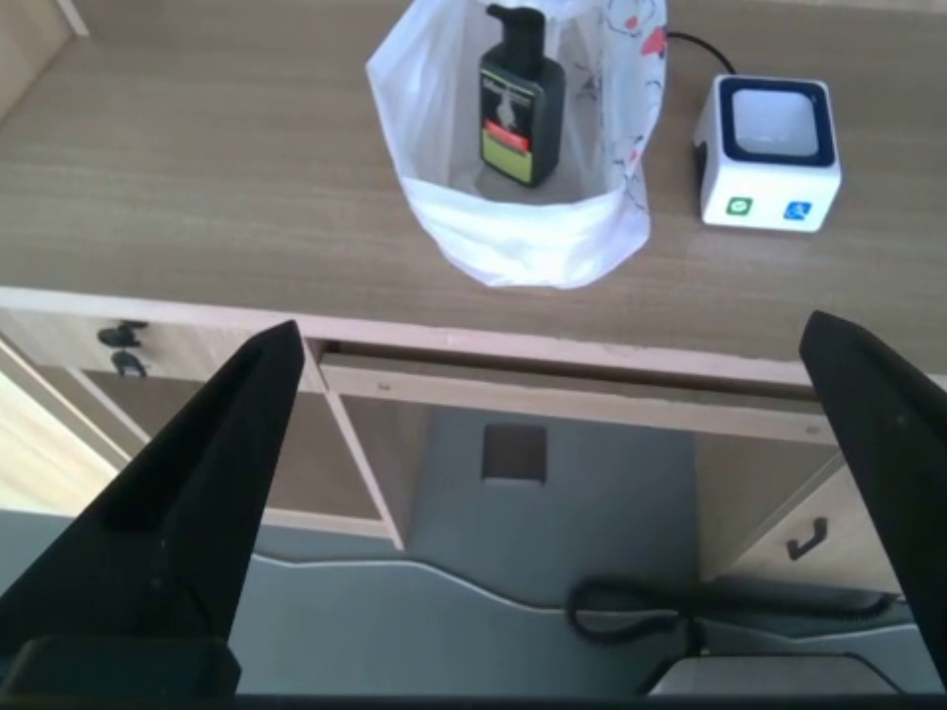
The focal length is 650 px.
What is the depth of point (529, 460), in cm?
113.1
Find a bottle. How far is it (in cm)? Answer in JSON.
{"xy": [521, 77], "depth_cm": 44.6}
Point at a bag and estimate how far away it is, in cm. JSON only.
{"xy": [549, 235], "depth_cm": 40.1}
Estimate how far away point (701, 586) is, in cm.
102.0
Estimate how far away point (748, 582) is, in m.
1.014
